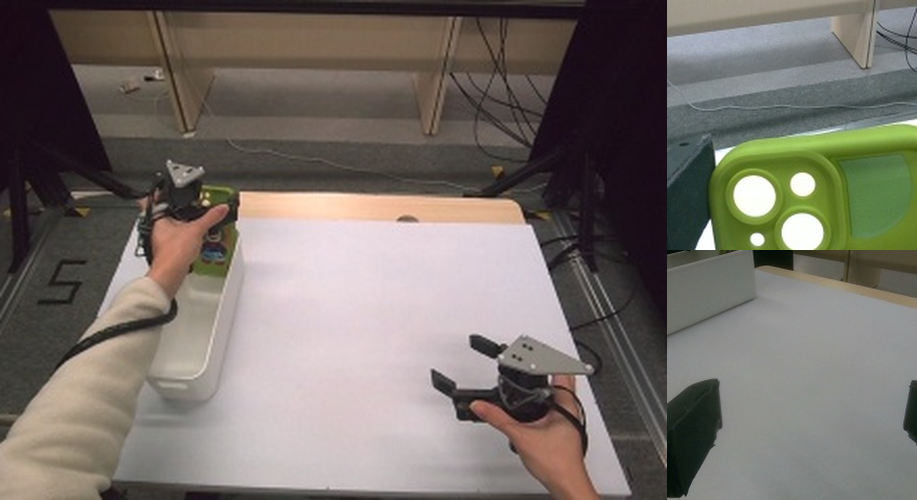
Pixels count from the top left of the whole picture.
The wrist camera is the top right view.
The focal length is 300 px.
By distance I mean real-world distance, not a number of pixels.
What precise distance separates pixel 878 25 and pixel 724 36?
1.100 metres

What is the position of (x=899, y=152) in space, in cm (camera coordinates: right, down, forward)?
(3.2, 0.8, 8.7)

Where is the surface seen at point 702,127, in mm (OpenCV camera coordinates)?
(-419, 13, 1424)

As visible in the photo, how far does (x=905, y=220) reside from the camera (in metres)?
0.088

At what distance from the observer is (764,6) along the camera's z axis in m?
1.442

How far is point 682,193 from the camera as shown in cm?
7.6

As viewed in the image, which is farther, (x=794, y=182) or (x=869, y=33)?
(x=869, y=33)

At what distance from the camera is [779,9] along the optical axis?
1461 millimetres

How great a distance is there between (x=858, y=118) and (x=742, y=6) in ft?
2.479

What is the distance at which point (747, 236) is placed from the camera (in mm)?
89

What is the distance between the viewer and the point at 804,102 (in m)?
1.510

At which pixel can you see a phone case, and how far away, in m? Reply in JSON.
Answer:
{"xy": [844, 220], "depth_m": 0.086}

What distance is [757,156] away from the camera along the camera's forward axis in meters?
0.087

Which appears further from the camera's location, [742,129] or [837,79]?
[837,79]

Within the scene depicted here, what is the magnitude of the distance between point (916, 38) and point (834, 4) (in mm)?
751

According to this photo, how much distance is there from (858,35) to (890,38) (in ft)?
1.240

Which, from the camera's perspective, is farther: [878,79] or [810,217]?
[878,79]

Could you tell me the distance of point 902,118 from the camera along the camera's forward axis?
53.73 inches
